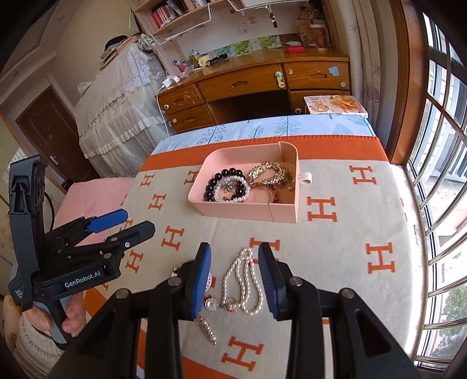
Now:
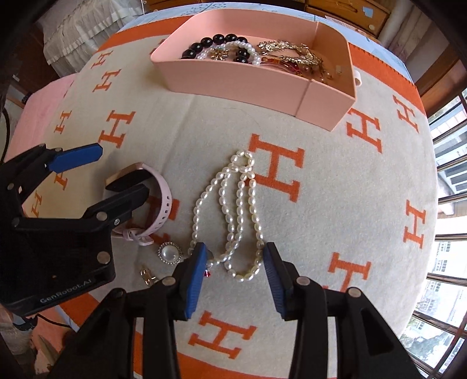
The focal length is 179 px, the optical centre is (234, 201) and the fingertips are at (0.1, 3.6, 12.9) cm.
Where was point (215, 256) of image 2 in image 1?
[236, 302]
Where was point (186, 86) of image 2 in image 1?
[212, 213]
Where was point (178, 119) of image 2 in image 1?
[210, 234]
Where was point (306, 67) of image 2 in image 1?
[277, 183]
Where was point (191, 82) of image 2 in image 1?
[214, 211]
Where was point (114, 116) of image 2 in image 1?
[170, 230]
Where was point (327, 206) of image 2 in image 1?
[297, 268]
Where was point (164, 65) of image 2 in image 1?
[197, 203]
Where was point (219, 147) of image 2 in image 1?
[234, 247]
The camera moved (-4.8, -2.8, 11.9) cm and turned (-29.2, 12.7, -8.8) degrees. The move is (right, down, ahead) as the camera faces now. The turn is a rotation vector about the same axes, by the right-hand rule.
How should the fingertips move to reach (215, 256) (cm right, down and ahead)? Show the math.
In image 1: (236, 302)
Lens distortion: too large to triangulate
Estimated depth ≈ 12.9 cm
Right of the camera ≈ -1.4 cm
Down from the camera ≈ 4.2 cm
From the fingertips = (right, down, depth) - fingertips = (-1.4, 4.2, 12.9) - (0.1, 3.6, 12.9) = (-1.5, 0.6, 0.0) cm
Would the fingertips close on that exact spot? yes
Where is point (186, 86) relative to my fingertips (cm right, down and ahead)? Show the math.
In image 1: (212, 213)
Lens distortion: too large to triangulate
Estimated depth ≈ 13.9 cm
Right of the camera ≈ -4.5 cm
Down from the camera ≈ -10.8 cm
From the fingertips = (right, down, depth) - fingertips = (-4.5, -10.8, 13.9) - (0.1, 3.6, 12.9) = (-4.6, -14.4, 1.0) cm
Would the fingertips close on that exact spot? no
